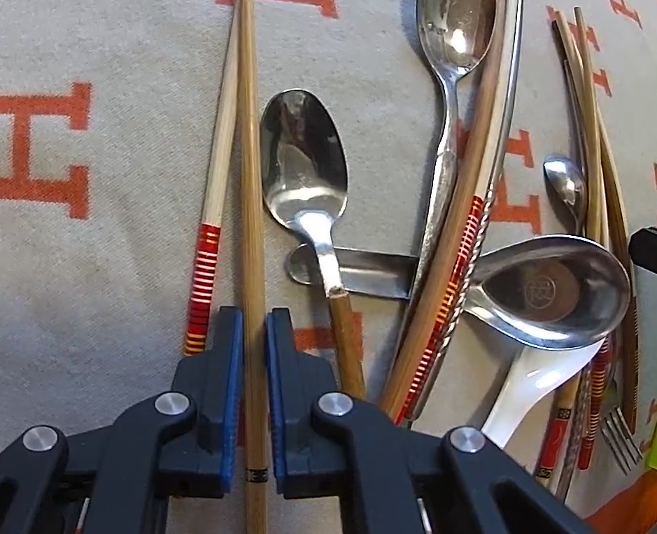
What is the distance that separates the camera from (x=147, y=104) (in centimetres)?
11.8

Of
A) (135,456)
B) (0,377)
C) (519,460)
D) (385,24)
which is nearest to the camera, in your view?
(135,456)

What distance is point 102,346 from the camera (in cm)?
11.6

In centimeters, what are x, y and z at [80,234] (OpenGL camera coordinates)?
(-7.3, 0.8, -11.3)

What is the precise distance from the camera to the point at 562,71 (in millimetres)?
181

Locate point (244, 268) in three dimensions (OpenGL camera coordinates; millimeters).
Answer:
(-25, -1, -126)

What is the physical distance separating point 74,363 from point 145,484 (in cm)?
7.6

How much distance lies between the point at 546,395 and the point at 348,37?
175 millimetres

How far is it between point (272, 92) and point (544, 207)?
0.125 meters

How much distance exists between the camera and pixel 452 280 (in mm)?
142

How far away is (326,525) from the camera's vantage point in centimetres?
14.2

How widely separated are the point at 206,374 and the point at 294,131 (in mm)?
78

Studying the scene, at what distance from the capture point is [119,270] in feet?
0.385

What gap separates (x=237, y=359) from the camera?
0.096 meters

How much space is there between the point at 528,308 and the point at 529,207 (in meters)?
0.046

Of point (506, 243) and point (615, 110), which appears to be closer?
point (506, 243)

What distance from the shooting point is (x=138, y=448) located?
0.205ft

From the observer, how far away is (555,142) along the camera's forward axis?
177mm

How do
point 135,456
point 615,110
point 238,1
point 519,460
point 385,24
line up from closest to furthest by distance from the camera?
point 135,456 → point 238,1 → point 385,24 → point 519,460 → point 615,110

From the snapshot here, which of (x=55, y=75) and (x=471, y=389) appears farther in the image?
(x=471, y=389)

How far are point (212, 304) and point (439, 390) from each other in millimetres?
90

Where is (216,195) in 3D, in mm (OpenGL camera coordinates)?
(-33, 21, -124)
